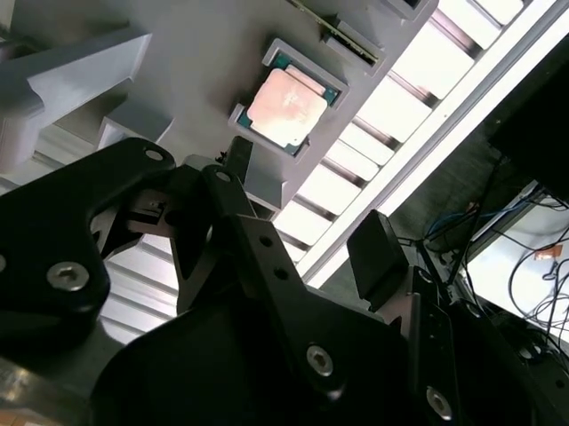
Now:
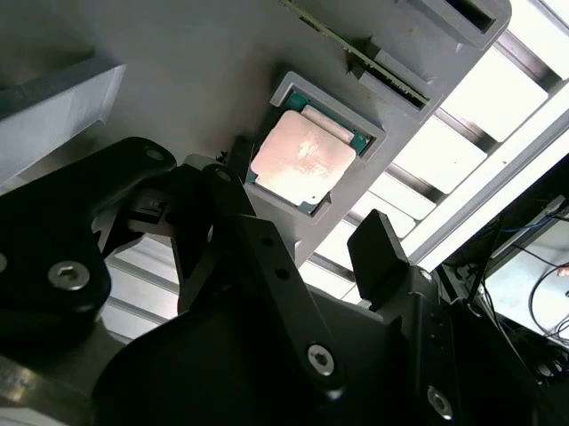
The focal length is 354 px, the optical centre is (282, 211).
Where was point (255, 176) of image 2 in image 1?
[250, 122]
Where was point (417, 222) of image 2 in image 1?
[380, 167]
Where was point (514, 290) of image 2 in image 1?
[493, 273]
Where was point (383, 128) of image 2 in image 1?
[347, 83]
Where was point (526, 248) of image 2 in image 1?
[505, 233]
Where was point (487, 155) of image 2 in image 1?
[432, 110]
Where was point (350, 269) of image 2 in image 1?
[328, 209]
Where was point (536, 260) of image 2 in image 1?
[514, 244]
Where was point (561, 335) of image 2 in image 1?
[539, 317]
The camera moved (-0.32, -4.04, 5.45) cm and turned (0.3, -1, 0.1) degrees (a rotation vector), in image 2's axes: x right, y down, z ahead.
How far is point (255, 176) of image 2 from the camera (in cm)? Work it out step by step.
Match in image 1: (250, 122)
Lens distortion: small
Without the rotation = (250, 122) rotated by (-0.3, 1, -0.1) degrees = (256, 124)
Shift in y = 124 − 176 = -52 px
Pixels from centre = 124 − 211 = -87 px
Depth = (focal length × move down − pixels from centre × move ahead) / shift = (354 × (-4.04) − (-87) × 5.45) / (-52) = (-1430.16 − (-474.15)) / (-52) = -956.01 / (-52) = 18.4 cm
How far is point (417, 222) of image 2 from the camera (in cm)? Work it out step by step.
Match in image 1: (380, 167)
Lens distortion: small
Without the rotation = (380, 167) rotated by (-0.3, 1, -0.1) degrees = (387, 168)
Shift in y = 168 − 222 = -54 px
Pixels from centre = 168 − 211 = -43 px
Depth = (focal length × move down − pixels from centre × move ahead) / shift = (354 × (-4.04) − (-43) × 5.45) / (-54) = (-1430.16 − (-234.35)) / (-54) = -1195.81 / (-54) = 22.1 cm
